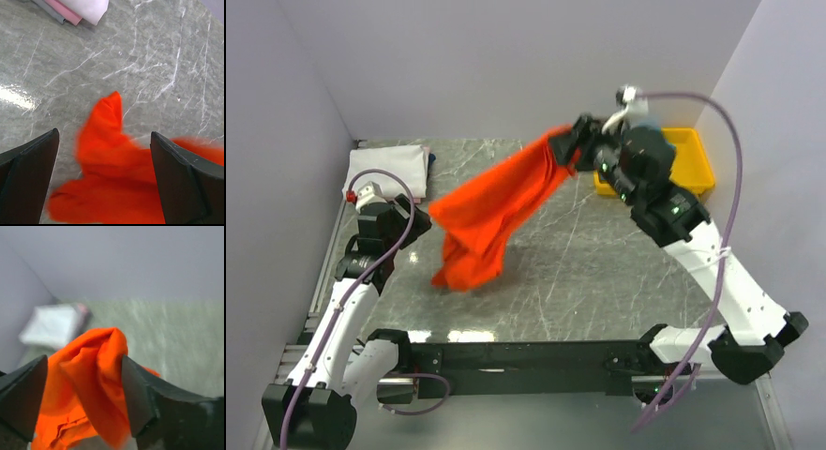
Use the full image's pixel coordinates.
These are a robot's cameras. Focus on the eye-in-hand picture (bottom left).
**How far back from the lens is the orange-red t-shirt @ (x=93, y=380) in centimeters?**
15.5 centimeters.

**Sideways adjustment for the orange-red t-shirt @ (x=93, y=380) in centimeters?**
Right by 0.8 centimeters.

